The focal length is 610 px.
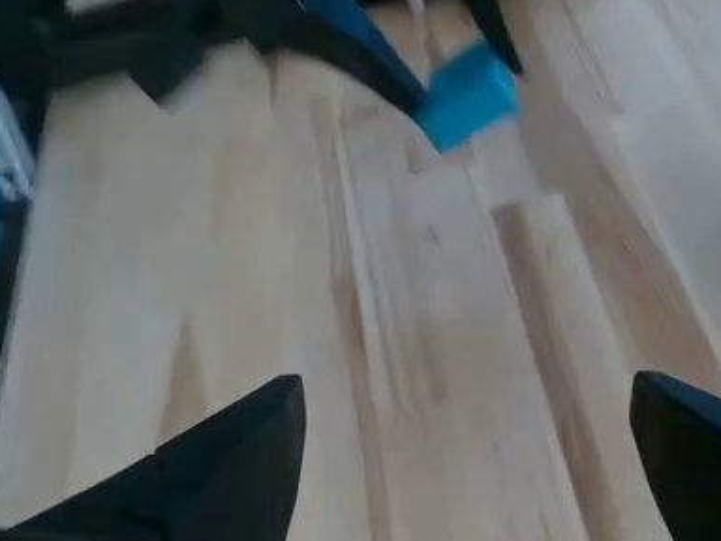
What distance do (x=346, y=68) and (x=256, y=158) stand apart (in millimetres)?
221

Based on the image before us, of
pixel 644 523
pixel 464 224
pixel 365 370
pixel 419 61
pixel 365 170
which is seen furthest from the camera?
pixel 419 61

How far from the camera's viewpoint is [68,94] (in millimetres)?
530

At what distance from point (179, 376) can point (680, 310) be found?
0.929 feet

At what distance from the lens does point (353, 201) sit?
39.9cm

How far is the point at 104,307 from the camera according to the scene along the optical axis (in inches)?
15.93

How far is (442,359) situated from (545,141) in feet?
0.533

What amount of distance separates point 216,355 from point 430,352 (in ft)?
0.416

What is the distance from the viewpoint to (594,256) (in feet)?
1.101

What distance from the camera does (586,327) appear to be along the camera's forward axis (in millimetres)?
315

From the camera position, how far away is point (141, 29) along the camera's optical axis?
1.749 ft

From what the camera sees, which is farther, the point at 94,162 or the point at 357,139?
the point at 94,162

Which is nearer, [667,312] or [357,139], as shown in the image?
[667,312]

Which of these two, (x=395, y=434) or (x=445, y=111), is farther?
(x=395, y=434)

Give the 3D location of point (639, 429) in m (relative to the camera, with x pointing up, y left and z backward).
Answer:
(-0.027, -0.047, -0.098)

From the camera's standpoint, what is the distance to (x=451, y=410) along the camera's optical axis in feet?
1.022

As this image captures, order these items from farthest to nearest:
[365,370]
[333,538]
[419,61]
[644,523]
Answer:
[419,61] → [365,370] → [333,538] → [644,523]

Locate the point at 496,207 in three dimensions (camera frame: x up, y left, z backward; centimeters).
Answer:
(3.8, -8.4, -36.9)

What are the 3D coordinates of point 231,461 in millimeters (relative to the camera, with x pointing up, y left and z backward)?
(-23, 15, -74)

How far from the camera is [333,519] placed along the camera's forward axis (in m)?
0.299

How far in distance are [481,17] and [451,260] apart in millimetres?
163

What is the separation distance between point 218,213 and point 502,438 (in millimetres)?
241

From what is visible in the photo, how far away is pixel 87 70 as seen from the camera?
1.736 ft
